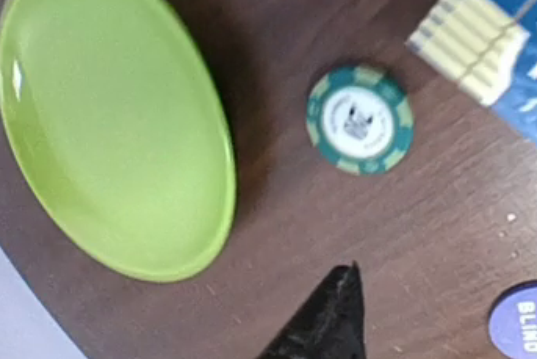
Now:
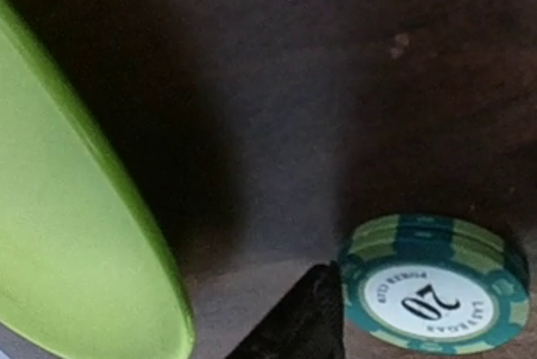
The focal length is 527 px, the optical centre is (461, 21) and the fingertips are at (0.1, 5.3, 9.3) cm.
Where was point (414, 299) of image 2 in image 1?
[349, 122]
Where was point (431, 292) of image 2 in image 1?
[355, 111]
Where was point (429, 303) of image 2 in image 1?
[357, 122]
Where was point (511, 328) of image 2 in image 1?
[406, 131]
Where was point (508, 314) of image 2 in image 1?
[398, 117]
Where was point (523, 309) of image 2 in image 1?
[406, 108]
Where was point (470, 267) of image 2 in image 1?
[365, 79]
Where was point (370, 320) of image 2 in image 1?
[333, 152]
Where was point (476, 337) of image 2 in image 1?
[391, 147]
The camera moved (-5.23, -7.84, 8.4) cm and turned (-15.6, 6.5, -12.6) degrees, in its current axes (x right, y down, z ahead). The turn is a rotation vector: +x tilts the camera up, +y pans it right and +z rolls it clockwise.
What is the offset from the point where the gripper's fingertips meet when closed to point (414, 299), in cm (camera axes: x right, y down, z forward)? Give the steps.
Same point in image 1: (349, 122)
Lens distortion: large, but it has little effect on this depth
Without the rotation = (349, 122) rotated by (15.6, -6.5, 12.6) degrees = (282, -55)
Shift in y = -55 − 299 = -354 px
Pixels from centre = -55 − 21 = -76 px
Depth = (focal length × move down − pixels from centre × move ahead) / shift = (527 × (-7.84) − (-76) × 8.4) / (-354) = (-4131.68 − (-638.4)) / (-354) = -3493.28 / (-354) = 9.9 cm
Right of the camera ≈ -1.0 cm
Down from the camera ≈ 5.7 cm
Offset = (right, down, depth) − fingertips = (-1.0, 5.7, 9.9) − (0.1, 5.3, 9.3) = (-1.1, 0.4, 0.6) cm
Between the fingers? yes
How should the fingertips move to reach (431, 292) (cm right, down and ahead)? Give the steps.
Same point in image 1: (355, 111)
Lens distortion: large, but it has little effect on this depth
Without the rotation = (355, 111) rotated by (15.6, -6.5, 12.6) degrees = (290, -65)
Shift in y = -65 − 292 = -357 px
Pixels from centre = -65 − 21 = -86 px
Depth = (focal length × move down − pixels from centre × move ahead) / shift = (527 × (-7.84) − (-86) × 8.4) / (-357) = (-4131.68 − (-722.4)) / (-357) = -3409.28 / (-357) = 9.5 cm
Right of the camera ≈ -0.6 cm
Down from the camera ≈ 5.4 cm
Offset = (right, down, depth) − fingertips = (-0.6, 5.4, 9.5) − (0.1, 5.3, 9.3) = (-0.7, 0.1, 0.2) cm
Between the fingers? yes
